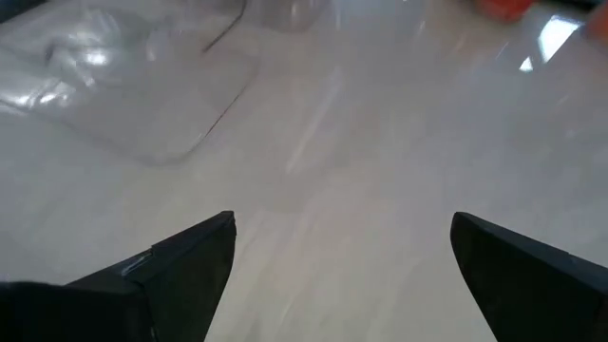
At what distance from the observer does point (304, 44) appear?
33.4cm

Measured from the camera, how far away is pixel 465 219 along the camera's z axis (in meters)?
0.10

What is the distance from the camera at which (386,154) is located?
0.25 m

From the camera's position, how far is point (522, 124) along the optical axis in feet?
0.95

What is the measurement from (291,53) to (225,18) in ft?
0.32

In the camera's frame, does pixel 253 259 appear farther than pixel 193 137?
No

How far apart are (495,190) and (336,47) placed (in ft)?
0.69

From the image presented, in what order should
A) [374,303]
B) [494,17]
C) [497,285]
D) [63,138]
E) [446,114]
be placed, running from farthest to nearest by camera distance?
[494,17], [446,114], [63,138], [374,303], [497,285]

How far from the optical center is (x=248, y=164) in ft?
0.78

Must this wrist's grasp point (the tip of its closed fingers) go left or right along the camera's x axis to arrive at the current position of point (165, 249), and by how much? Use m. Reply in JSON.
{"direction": "left", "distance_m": 0.045}

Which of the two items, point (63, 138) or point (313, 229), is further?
point (63, 138)

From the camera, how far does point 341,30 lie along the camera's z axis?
1.166 feet

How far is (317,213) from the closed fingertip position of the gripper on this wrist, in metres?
0.11

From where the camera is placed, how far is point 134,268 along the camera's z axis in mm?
66

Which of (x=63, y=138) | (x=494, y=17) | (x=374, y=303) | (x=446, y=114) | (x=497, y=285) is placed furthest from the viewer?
(x=494, y=17)

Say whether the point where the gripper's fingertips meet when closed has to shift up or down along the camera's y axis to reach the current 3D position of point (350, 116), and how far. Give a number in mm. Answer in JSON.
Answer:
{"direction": "up", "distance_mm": 71}

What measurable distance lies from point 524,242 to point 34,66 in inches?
15.28

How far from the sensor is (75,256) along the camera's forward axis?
0.19 metres

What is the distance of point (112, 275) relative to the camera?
63mm

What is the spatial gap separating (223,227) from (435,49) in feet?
1.14

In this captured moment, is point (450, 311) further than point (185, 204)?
No

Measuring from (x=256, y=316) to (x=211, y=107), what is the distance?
0.18m

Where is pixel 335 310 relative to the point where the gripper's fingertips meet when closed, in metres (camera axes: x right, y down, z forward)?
(0.007, 0.062, 0.073)

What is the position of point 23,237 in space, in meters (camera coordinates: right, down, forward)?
(-0.180, 0.040, 0.193)

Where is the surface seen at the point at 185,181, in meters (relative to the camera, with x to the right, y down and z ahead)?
(-0.088, 0.006, 0.224)

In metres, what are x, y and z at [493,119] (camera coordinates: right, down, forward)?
(0.178, -0.052, 0.290)

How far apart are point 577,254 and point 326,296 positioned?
0.18 meters
